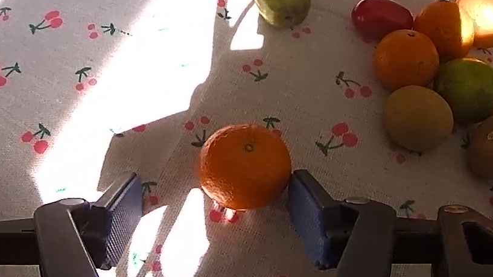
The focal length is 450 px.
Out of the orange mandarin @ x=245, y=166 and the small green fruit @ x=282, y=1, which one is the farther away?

the small green fruit

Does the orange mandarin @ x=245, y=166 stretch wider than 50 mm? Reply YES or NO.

NO

